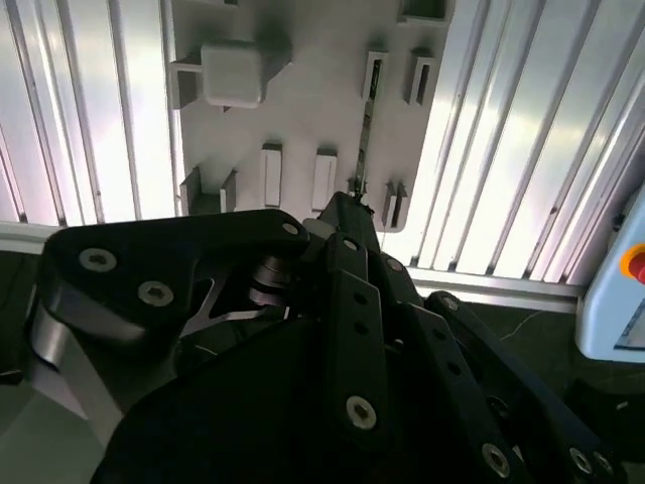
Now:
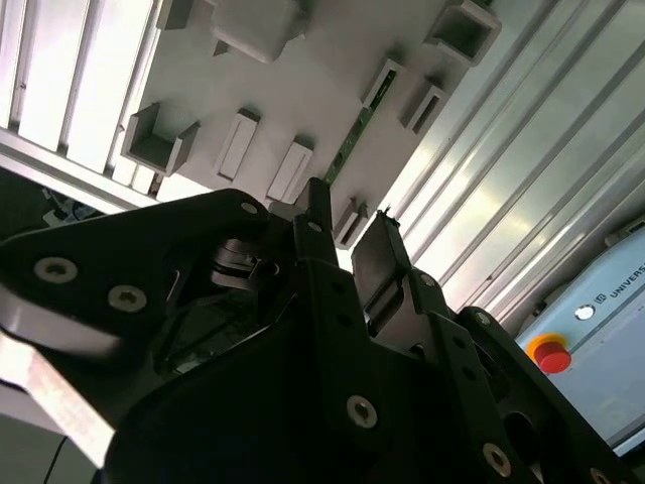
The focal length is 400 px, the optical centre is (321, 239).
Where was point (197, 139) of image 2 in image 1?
[238, 184]
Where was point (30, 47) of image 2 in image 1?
[94, 163]
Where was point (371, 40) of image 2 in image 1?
[350, 41]
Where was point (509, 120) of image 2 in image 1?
[509, 55]
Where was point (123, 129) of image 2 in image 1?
[179, 198]
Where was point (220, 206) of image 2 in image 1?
moved
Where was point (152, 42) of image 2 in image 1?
[176, 122]
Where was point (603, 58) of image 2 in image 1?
out of view
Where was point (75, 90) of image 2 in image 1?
[134, 182]
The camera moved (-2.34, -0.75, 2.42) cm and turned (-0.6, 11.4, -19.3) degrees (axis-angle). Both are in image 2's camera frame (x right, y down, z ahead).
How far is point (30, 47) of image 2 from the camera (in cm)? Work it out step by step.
Match in image 1: (94, 163)
Lens distortion: small
With the camera's turn undone = (94, 163) rotated by (0.6, -11.4, 19.3) degrees = (21, 52)
Disparity in x = 21 − 30 = -9 px, too small to triangulate
Depth by eye ≈ 29.5 cm
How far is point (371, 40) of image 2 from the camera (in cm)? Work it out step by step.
Match in image 1: (350, 41)
Lens distortion: small
With the camera's turn undone = (350, 41) rotated by (0.6, -11.4, 19.3) degrees = (336, 45)
Disparity in x = 336 − 371 = -35 px
Pixels from centre = 336 − 321 = 15 px
Depth = (focal length × move right − pixels from centre × move ahead) ÷ disparity = (400 × (-2.34) − 15 × 2.42) ÷ (-35) = (-936 − 36.3) ÷ (-35) = -972.3 ÷ (-35) = 27.8 cm
